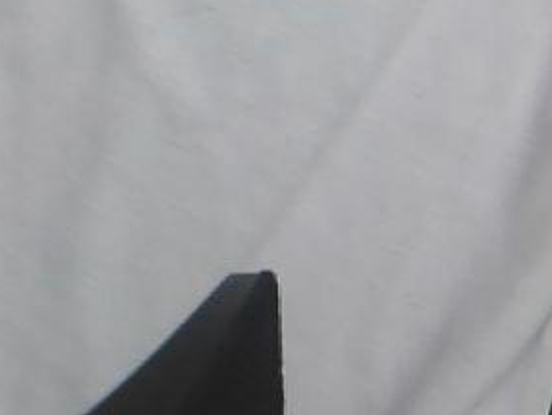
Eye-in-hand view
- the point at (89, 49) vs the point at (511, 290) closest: The point at (511, 290).
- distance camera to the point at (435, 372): 12 inches.
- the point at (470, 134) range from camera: 12 inches.
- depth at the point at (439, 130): 12 inches.
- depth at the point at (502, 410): 12 inches.
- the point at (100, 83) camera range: 14 inches.
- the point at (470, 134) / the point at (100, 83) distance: 5 inches.
